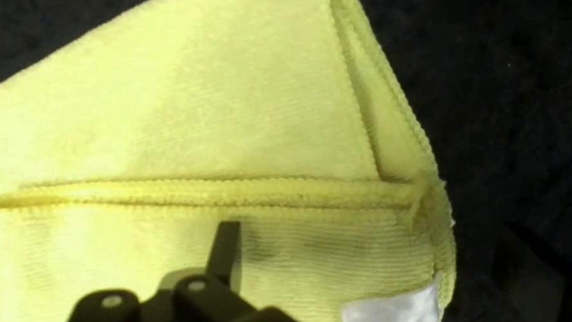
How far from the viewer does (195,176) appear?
0.166 metres

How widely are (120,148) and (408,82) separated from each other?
0.104 meters

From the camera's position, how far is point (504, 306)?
200mm

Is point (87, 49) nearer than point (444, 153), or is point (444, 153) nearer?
point (87, 49)

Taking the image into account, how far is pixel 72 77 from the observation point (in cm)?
15.9

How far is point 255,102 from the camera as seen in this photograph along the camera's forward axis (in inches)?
6.20

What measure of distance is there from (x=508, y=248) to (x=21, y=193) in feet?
0.545

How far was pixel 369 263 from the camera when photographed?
0.536ft

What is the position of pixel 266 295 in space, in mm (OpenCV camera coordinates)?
(-7, 48, 170)

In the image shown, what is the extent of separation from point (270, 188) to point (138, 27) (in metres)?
0.068

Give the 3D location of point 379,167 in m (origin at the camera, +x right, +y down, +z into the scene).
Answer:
(0.032, 0.002, 0.165)

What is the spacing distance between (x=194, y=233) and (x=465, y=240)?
10.7 centimetres

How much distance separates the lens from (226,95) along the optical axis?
0.517 ft

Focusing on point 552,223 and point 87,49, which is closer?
point 87,49

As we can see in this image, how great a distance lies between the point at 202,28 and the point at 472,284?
14.7cm

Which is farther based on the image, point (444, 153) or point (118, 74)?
point (444, 153)

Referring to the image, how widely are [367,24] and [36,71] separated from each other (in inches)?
4.42

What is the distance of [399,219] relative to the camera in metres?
0.161

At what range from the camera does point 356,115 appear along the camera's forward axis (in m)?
0.157

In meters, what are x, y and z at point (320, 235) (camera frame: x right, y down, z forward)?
(0.012, 0.025, 0.162)

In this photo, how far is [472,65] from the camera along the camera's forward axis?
0.552 feet
